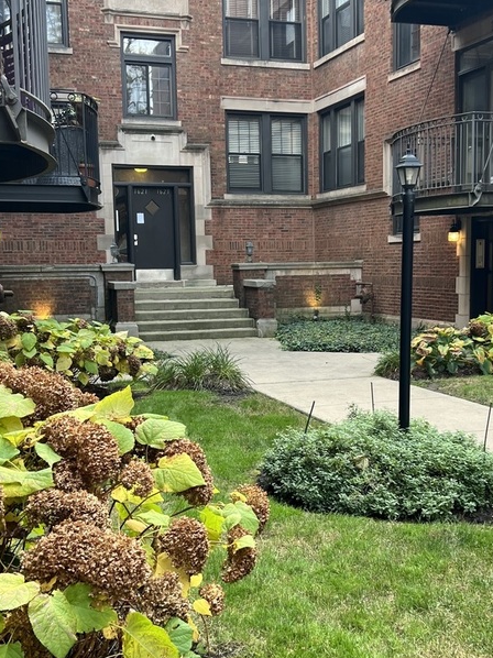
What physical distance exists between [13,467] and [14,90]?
361cm

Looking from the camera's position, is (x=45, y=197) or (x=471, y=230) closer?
(x=45, y=197)

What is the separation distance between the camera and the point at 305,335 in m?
16.0

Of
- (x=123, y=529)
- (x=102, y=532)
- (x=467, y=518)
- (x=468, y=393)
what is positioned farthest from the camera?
(x=468, y=393)

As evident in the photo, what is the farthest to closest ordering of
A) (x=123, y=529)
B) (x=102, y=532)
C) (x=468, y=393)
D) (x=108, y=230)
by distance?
(x=108, y=230) > (x=468, y=393) > (x=123, y=529) > (x=102, y=532)

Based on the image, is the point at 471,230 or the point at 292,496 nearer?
the point at 292,496

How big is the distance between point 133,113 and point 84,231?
10.7 feet

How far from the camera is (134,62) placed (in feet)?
66.1

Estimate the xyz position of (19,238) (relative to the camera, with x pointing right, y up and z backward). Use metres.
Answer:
(-5.26, 2.09, -19.14)

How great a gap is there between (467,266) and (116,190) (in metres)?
9.12

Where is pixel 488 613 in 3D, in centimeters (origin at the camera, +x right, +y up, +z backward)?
(111, -130, -358)

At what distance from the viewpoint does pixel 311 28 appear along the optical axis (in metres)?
21.4

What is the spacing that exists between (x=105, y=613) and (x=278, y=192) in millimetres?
20171

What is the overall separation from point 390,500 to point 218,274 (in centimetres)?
1582

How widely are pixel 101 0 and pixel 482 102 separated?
968cm

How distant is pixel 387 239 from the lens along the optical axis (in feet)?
58.8

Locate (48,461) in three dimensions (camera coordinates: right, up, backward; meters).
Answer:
(-0.60, -0.40, -2.46)

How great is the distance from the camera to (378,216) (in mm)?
18409

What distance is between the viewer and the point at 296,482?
548 centimetres

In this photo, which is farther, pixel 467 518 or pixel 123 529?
pixel 467 518

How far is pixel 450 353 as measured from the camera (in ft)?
35.9

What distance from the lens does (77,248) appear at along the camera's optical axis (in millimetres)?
19429

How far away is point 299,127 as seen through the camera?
21.7 m
